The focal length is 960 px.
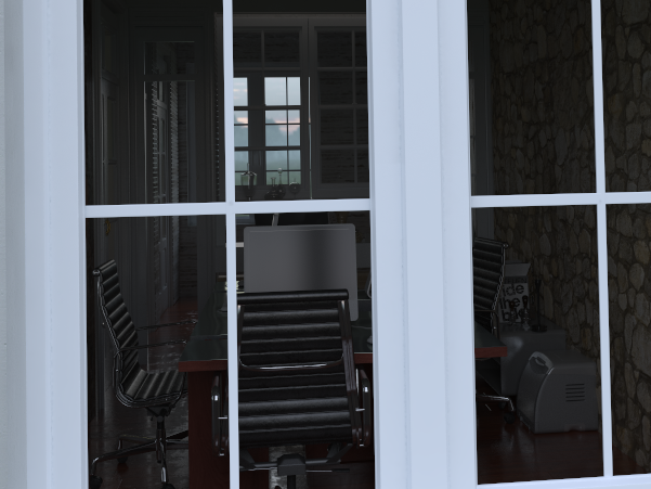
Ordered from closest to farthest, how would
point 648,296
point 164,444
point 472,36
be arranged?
point 648,296, point 164,444, point 472,36

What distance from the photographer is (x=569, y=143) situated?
5530mm

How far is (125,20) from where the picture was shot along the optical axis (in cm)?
713

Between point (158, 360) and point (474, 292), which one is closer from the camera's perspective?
point (474, 292)

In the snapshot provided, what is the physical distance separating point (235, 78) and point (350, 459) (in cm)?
376

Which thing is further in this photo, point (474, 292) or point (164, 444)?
point (474, 292)

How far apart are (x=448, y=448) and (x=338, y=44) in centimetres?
617

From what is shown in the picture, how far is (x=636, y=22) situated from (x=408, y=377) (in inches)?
124

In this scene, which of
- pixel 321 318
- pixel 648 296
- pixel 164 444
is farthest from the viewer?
pixel 164 444

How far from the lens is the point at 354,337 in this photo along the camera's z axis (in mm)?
4194

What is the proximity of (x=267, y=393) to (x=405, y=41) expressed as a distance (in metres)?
2.13

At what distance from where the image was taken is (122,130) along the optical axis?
719 centimetres

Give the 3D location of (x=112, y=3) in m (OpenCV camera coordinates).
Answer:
(-1.49, -1.68, 6.67)

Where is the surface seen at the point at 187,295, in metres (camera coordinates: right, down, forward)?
(-1.56, 0.56, 11.24)

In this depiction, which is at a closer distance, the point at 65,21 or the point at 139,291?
the point at 65,21

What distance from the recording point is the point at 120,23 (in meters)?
7.13

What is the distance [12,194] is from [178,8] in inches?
230

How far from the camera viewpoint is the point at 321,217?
18.9ft

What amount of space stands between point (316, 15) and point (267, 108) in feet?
2.84

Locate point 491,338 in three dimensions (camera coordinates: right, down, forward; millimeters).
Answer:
(698, 394, 4063)

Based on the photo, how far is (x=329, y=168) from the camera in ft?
25.6

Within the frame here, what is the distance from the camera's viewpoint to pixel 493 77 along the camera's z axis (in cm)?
740

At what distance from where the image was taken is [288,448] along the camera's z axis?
5.20m
